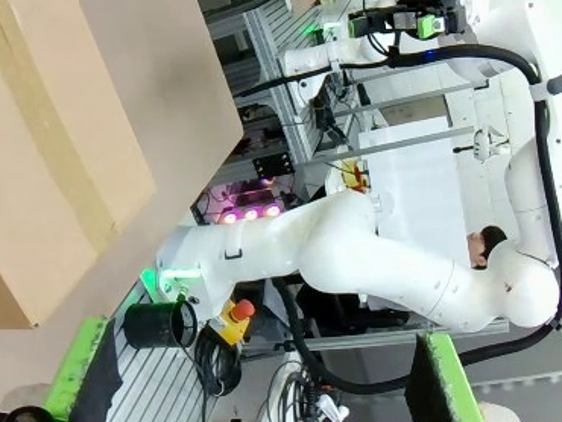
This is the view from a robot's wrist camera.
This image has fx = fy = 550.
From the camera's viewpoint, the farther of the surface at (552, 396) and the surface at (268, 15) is the surface at (552, 396).
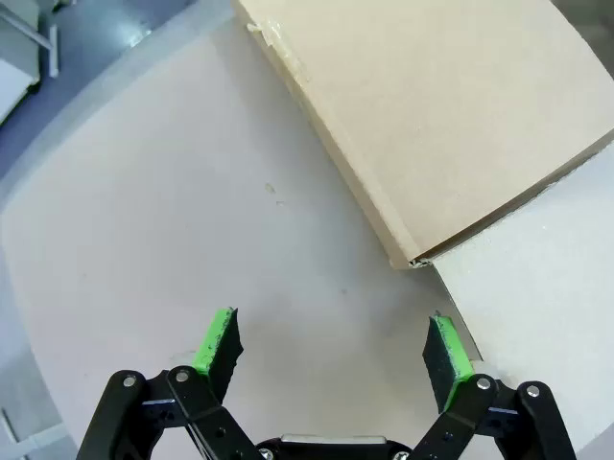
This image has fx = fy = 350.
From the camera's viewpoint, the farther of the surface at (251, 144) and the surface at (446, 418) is the surface at (251, 144).
